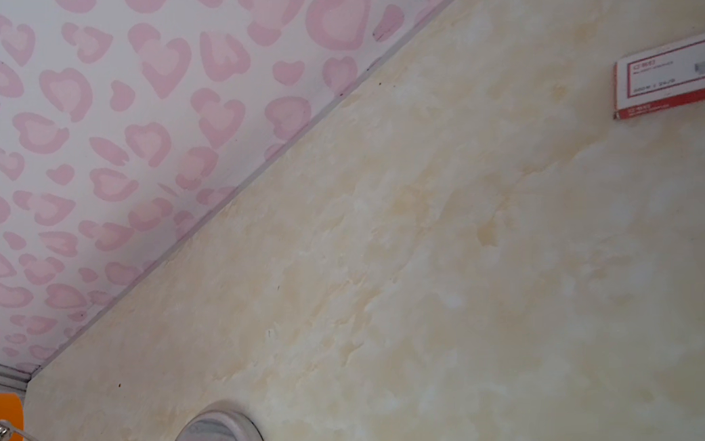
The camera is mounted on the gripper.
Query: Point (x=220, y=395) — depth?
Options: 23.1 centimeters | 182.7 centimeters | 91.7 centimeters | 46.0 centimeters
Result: 46.0 centimeters
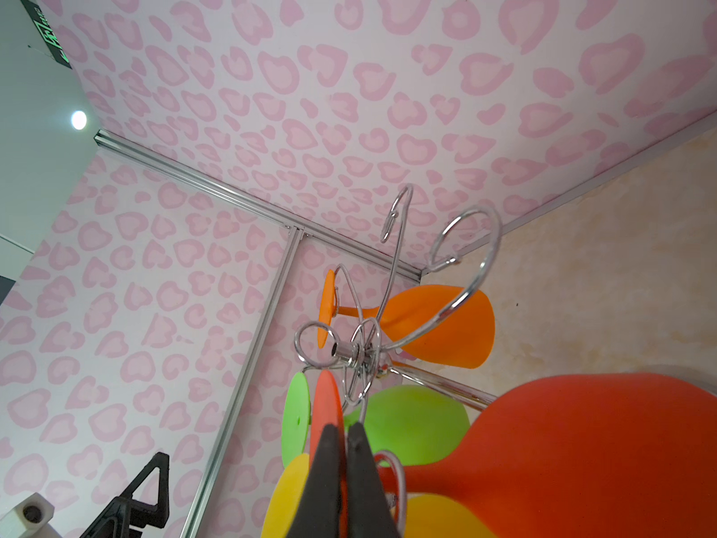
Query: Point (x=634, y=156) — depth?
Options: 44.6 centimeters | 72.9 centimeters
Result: 44.6 centimeters
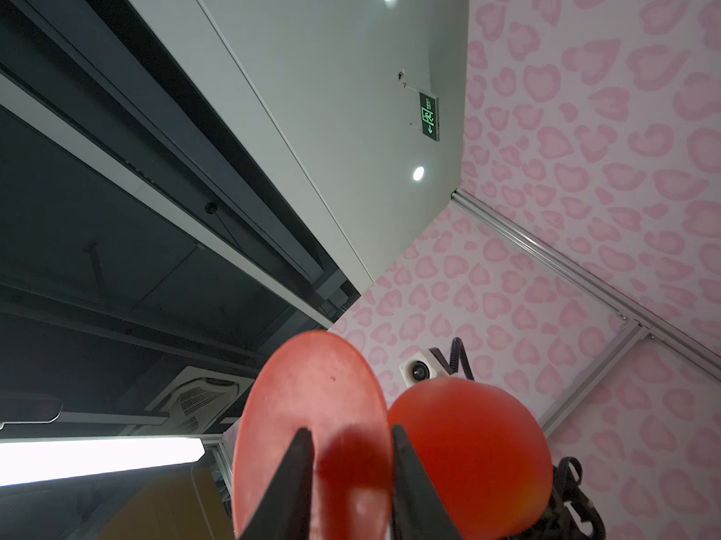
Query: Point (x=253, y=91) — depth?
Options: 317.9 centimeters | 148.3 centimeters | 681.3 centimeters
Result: 148.3 centimeters
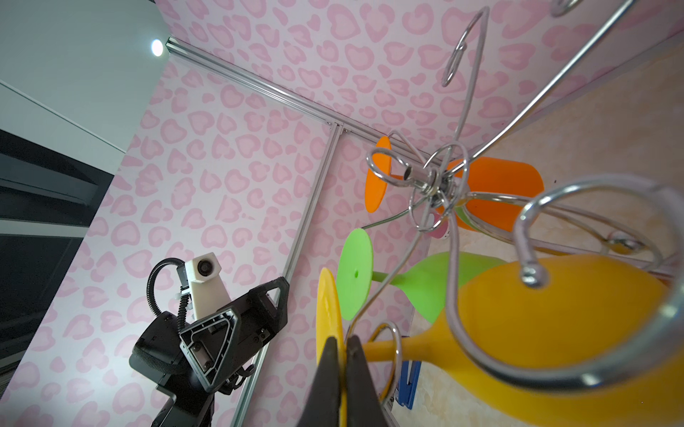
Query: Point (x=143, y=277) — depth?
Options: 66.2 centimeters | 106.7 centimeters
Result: 66.2 centimeters
